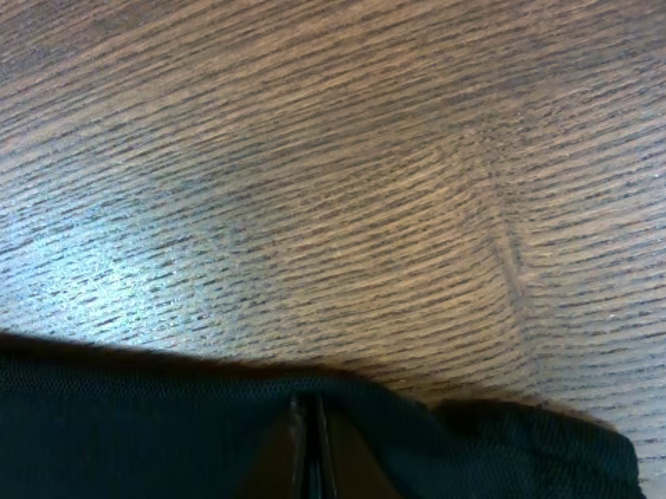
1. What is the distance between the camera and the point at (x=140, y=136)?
around 10.1cm
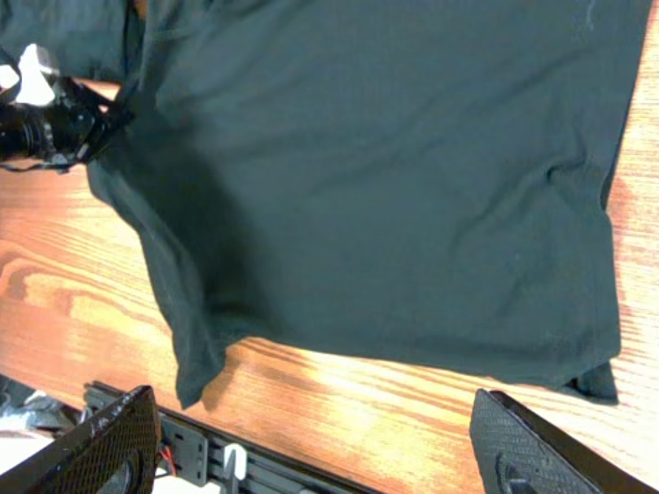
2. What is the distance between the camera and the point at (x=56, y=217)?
around 68.0cm
